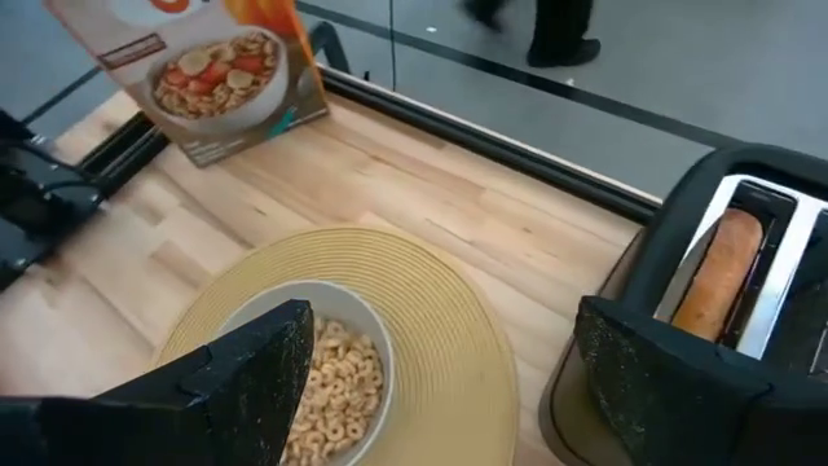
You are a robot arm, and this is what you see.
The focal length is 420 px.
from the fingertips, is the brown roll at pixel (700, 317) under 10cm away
no
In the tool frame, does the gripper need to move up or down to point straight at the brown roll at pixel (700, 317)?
down
